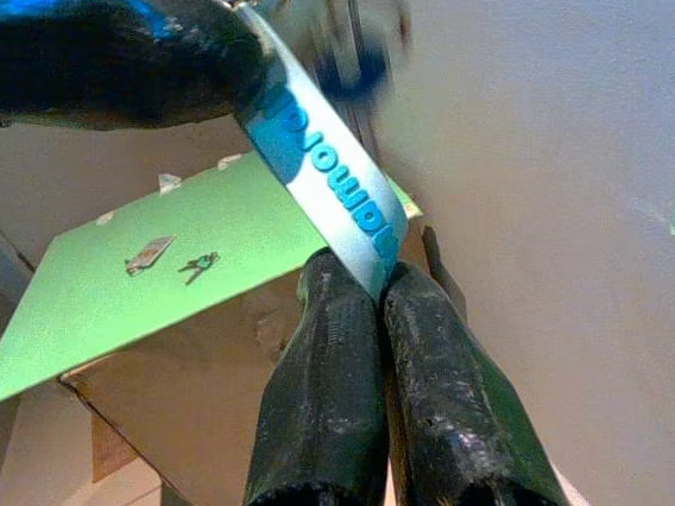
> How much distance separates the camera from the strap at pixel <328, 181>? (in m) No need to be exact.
0.08 meters.
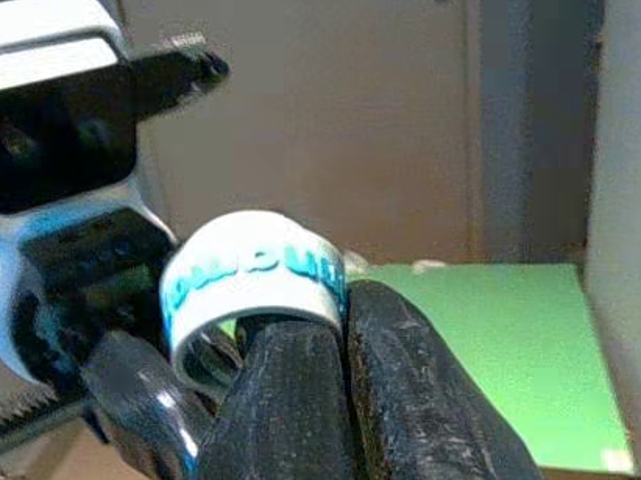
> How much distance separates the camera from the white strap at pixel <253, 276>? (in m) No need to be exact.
0.09 meters.
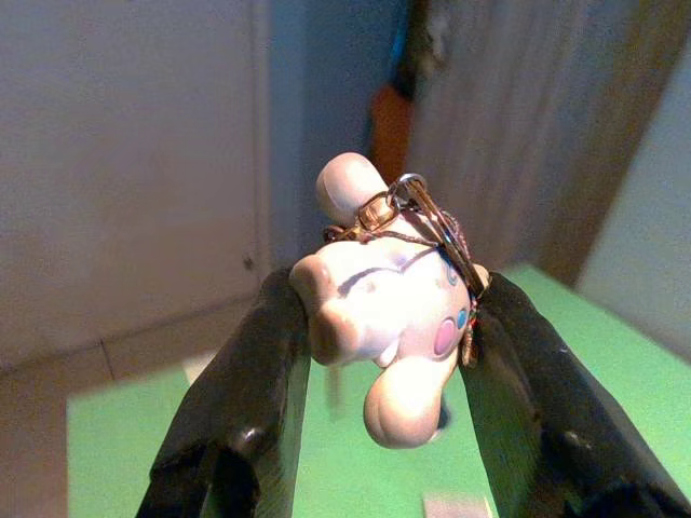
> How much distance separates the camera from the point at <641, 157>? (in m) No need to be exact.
0.50 meters.
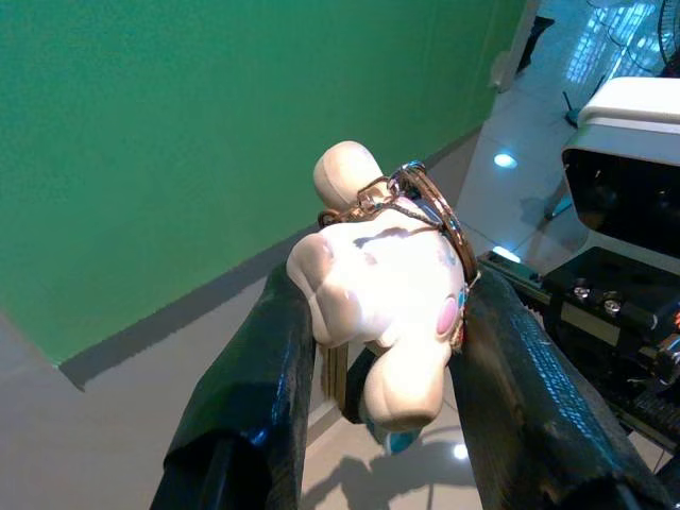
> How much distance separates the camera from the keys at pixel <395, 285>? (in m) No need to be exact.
0.08 meters.
